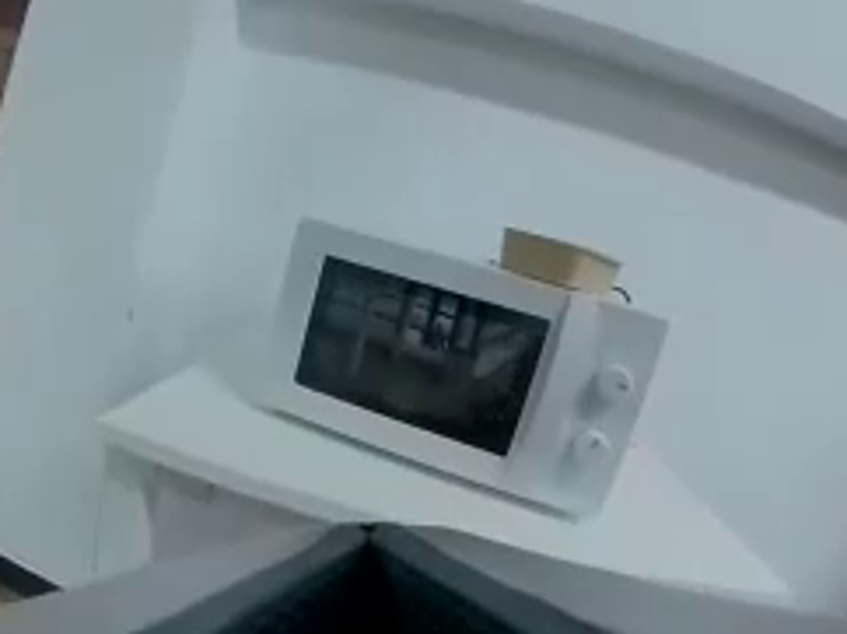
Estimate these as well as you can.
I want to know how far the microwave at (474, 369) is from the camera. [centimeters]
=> The distance between the lens and the microwave at (474, 369) is 57.2 cm.
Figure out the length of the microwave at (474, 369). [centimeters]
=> End to end, the microwave at (474, 369) spans about 42.1 cm.
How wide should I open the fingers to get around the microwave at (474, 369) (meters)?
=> The microwave at (474, 369) is roughly 0.238 m across.
